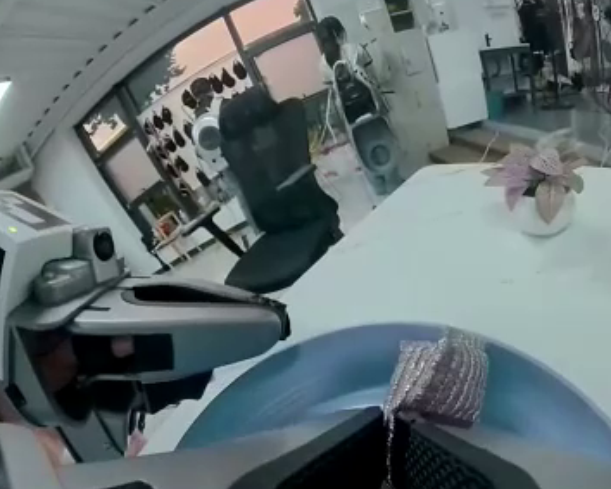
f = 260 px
[request] In this picture, how far from the camera is pixel (296,201), in m? Digits only.
[reply] 1.30
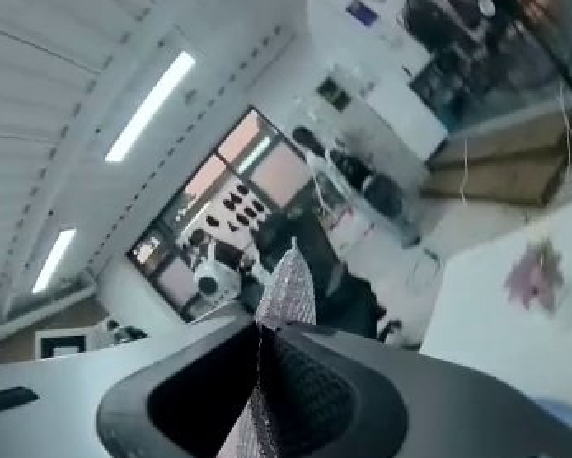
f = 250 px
[request] In this picture, how far from the camera is pixel (104,25), in m? Digits only.
[reply] 1.09
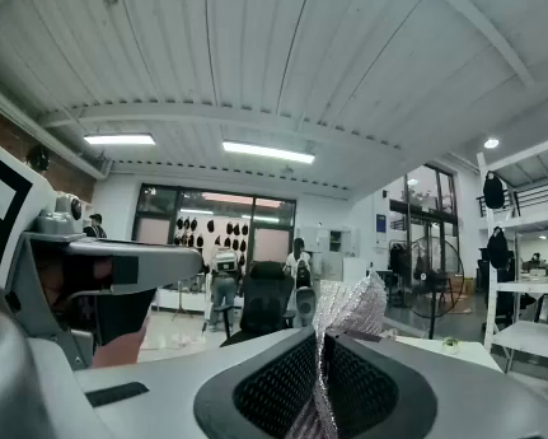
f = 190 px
[request] In this picture, how far from the camera is pixel (193,322), in m? Digits only.
[reply] 2.97
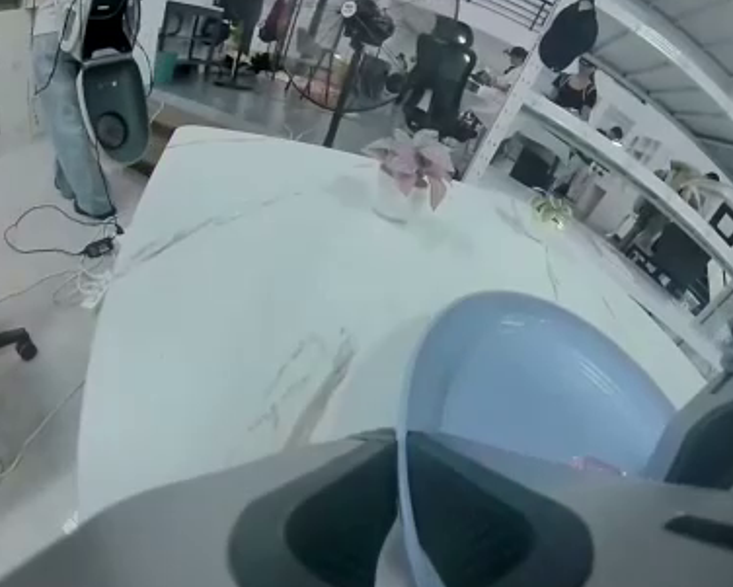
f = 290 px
[request] In this picture, how far from the camera is pixel (429,285), in m? Digits only.
[reply] 0.23
